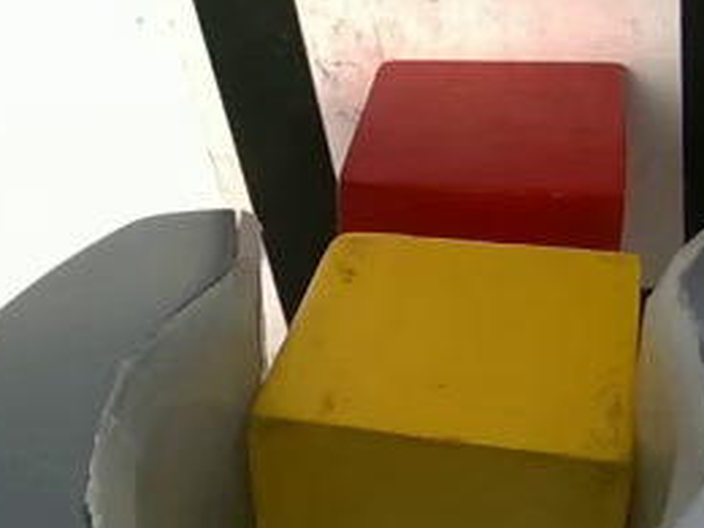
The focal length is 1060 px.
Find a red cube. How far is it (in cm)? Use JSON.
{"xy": [488, 155], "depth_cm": 15.8}
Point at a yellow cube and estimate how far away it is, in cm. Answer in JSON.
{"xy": [456, 437], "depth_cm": 10.6}
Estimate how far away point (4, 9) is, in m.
0.196
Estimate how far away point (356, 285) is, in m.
0.126
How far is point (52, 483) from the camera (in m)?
0.080
